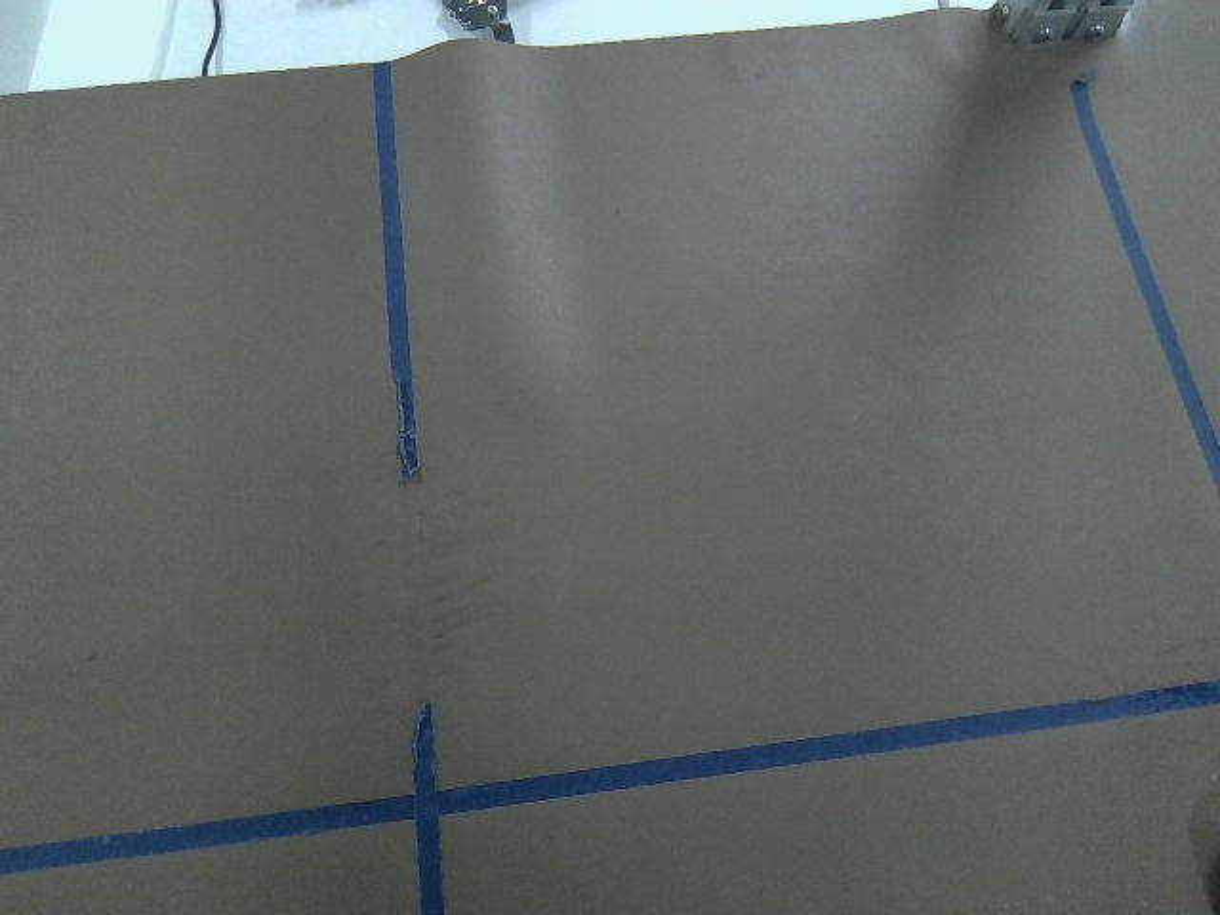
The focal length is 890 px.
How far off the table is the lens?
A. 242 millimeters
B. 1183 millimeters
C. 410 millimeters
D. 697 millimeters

C

